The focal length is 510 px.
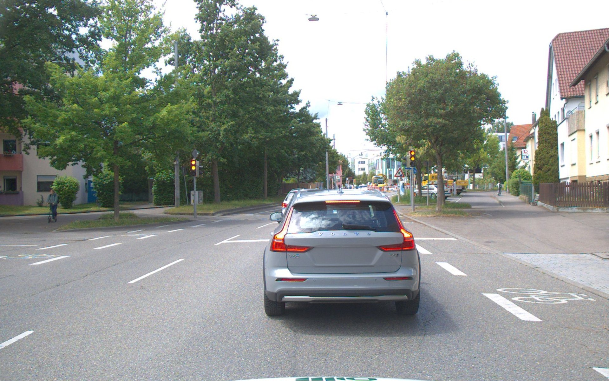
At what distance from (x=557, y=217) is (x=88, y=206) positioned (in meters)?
32.8

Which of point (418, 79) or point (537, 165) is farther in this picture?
point (537, 165)

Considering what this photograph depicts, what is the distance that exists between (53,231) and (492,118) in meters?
19.8

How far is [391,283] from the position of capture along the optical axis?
5314 mm

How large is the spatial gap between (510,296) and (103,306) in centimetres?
575

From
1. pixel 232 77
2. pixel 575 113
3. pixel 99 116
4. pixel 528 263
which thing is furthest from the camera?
pixel 232 77

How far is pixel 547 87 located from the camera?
1832 inches

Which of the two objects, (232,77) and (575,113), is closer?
(575,113)

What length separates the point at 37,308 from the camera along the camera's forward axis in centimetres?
718

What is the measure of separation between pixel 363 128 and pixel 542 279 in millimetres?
35308

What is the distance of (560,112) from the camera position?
138 feet

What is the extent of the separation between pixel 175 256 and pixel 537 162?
35.2m

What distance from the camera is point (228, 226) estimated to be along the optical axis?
2306cm

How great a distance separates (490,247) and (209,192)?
37.6 m

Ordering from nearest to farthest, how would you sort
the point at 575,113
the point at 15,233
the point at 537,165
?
the point at 15,233, the point at 575,113, the point at 537,165

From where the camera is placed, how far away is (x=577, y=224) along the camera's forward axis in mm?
18181

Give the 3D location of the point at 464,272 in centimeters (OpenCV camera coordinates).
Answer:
(279, 146, 924)

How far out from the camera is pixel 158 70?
82.4 feet

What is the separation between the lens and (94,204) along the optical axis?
40523mm

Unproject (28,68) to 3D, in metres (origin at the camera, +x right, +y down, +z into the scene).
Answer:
(-13.38, -5.39, 24.38)

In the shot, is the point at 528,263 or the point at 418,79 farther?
the point at 418,79

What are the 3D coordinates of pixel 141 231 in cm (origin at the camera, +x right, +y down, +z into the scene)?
(-707, 177, 2158)

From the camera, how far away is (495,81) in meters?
23.3
